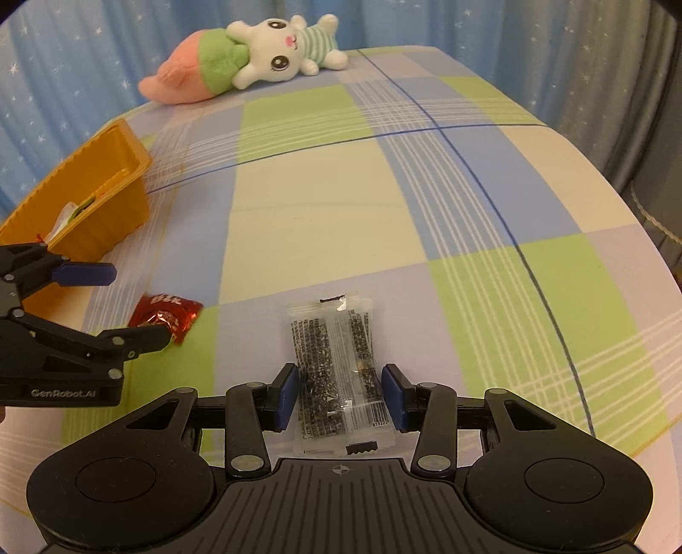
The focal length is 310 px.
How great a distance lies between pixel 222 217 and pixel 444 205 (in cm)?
18.9

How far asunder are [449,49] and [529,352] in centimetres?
81.9

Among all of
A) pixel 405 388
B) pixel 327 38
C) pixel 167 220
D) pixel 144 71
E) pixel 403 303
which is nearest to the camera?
pixel 405 388

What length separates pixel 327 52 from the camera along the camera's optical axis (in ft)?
1.381

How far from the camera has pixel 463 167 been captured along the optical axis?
0.264m

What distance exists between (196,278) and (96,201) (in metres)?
0.120

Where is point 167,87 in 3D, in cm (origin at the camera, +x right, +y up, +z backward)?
(-28.9, 34.6, -39.0)

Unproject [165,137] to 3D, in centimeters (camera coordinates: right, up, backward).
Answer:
(-26.5, 23.8, -38.6)

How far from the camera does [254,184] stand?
0.921 ft

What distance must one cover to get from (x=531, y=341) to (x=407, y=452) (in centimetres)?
10.5

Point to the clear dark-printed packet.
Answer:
[336, 366]

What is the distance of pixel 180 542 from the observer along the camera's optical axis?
3.4 centimetres

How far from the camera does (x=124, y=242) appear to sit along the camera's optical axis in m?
0.265

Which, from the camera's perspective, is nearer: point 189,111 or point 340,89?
point 340,89

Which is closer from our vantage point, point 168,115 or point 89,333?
point 89,333

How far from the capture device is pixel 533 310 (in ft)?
0.593

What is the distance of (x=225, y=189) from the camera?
0.284m

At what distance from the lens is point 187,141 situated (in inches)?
14.10
